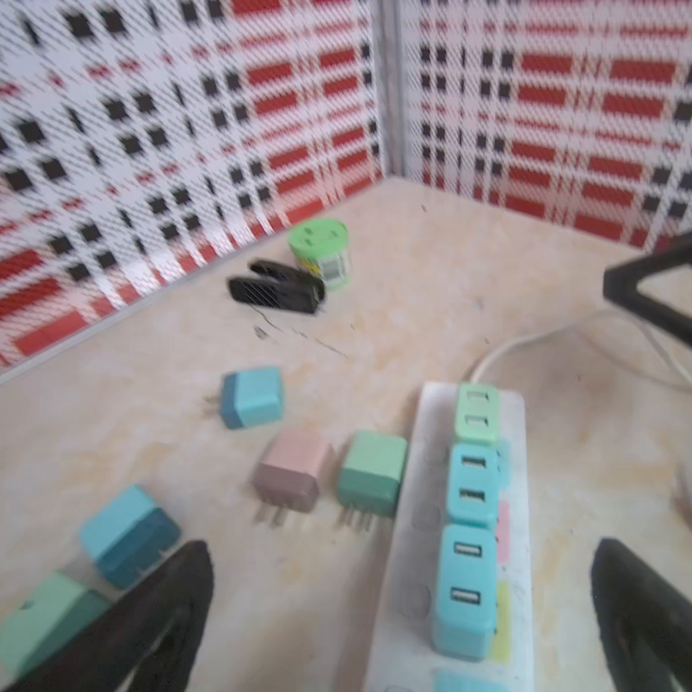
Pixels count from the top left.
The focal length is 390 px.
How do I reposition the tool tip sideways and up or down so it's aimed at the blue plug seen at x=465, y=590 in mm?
29 right, then 77 down

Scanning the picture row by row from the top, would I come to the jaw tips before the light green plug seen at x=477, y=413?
no

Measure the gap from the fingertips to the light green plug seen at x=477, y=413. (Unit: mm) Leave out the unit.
140

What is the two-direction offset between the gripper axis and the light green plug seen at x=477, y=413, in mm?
47 right, then 48 down

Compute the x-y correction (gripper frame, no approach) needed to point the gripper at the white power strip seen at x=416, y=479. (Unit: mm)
12 right, then 98 down

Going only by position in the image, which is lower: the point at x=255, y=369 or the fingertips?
the fingertips

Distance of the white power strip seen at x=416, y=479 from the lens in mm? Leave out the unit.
250

